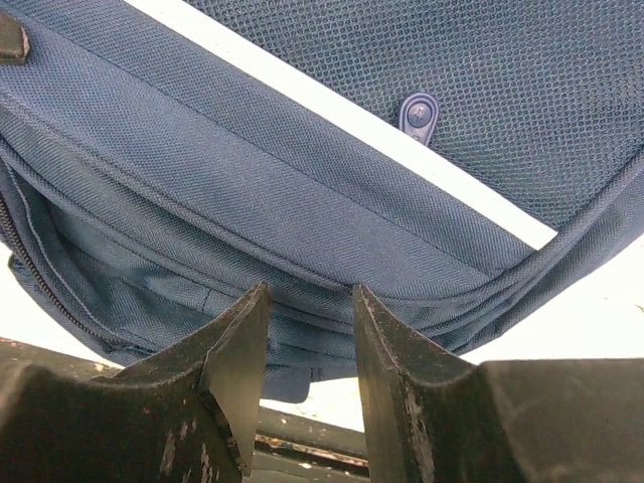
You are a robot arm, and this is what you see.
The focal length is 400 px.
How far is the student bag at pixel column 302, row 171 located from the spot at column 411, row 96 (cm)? ~4.2 cm.
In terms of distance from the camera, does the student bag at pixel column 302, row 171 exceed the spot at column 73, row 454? Yes.
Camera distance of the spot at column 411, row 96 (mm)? ~122 mm.
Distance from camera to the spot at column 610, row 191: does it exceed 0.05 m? Yes.
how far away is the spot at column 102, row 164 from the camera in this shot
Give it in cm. ~13.7 cm.
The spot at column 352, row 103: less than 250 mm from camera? Yes.
